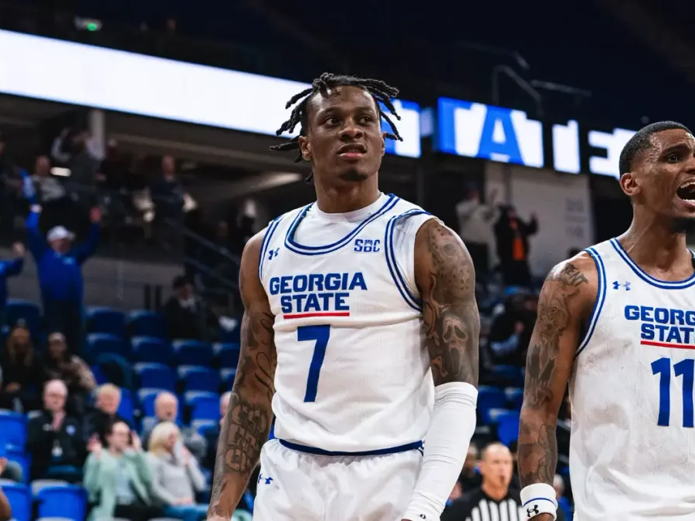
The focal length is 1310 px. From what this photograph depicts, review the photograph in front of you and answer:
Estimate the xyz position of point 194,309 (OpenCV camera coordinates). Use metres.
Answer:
(-1.71, 0.54, 14.73)

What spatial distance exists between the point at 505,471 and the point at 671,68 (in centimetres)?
1713

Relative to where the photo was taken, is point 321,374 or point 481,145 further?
point 481,145

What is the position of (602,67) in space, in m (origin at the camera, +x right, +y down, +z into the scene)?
(4.62, -3.50, 23.65)

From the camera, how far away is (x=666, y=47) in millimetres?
24220

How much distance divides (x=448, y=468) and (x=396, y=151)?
14872mm

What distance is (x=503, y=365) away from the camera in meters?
16.0

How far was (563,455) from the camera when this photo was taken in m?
14.1

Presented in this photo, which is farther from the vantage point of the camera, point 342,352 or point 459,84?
point 459,84

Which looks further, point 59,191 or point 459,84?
point 459,84

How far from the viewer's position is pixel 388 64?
21474 mm

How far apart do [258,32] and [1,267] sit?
10832 mm

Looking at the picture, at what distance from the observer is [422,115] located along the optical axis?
19.4m

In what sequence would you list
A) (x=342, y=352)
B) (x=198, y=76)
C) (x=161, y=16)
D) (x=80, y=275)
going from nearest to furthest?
(x=342, y=352) < (x=80, y=275) < (x=198, y=76) < (x=161, y=16)

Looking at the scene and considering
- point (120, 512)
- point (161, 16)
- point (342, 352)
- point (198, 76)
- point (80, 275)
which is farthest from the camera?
point (161, 16)

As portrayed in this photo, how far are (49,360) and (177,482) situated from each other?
6.84ft

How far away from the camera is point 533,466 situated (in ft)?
14.1

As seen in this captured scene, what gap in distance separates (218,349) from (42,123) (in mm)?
5517

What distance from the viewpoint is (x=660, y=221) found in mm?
4534

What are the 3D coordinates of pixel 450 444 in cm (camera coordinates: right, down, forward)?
(28, 51, 361)

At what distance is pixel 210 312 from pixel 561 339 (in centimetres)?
1105

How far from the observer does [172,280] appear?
49.1 ft

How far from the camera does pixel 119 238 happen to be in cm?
1436
